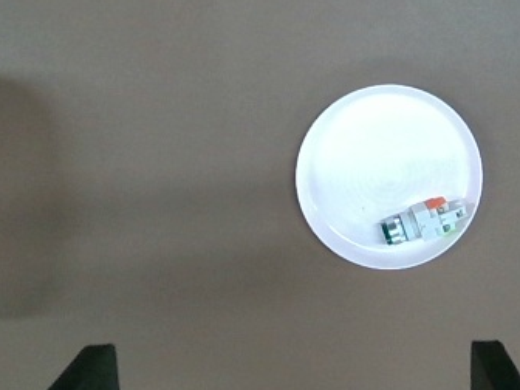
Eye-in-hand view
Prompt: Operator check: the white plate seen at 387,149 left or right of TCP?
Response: right

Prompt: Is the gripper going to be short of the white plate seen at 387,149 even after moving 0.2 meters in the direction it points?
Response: yes

